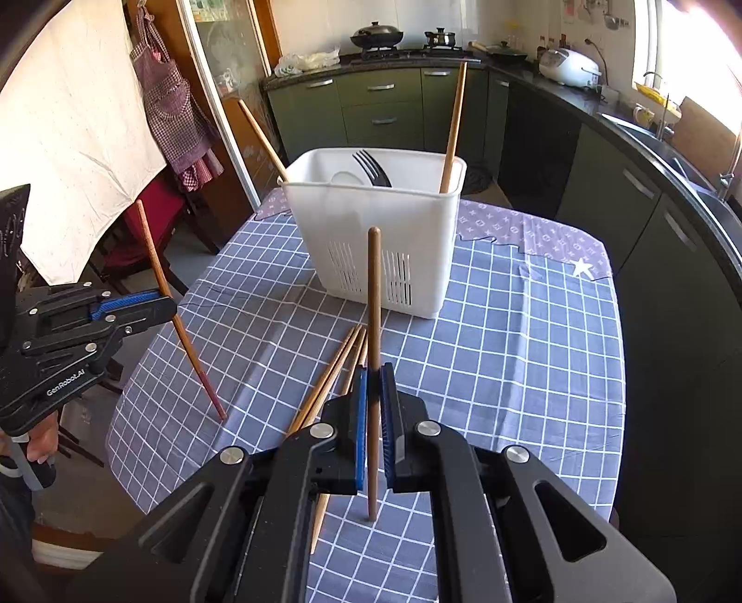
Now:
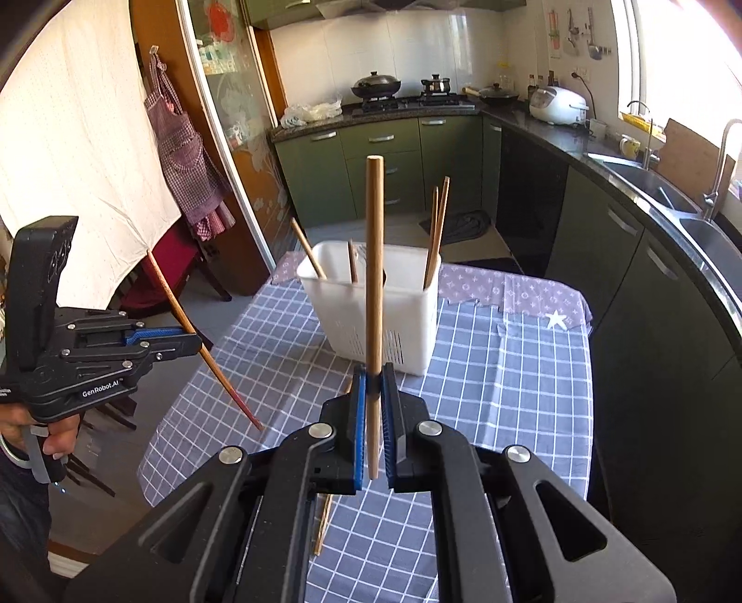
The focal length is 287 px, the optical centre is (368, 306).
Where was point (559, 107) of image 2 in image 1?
[571, 69]
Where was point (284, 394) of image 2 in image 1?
[262, 341]
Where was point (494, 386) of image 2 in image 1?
[519, 336]
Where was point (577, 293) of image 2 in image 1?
[600, 243]
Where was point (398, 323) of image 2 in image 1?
[406, 244]
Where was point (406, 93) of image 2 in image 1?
[408, 46]
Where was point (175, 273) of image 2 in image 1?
[160, 226]
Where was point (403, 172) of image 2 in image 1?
[402, 122]
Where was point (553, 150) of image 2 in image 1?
[564, 106]
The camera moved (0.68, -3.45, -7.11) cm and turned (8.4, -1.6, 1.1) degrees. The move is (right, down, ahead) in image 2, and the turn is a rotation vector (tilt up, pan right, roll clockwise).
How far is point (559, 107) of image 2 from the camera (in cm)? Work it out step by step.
In image 1: (571, 69)
Lens distortion: too large to triangulate
Depth ≈ 90.8 cm
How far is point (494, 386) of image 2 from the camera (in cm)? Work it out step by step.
In image 1: (519, 336)
Lens distortion: too large to triangulate
Depth ≈ 33.1 cm
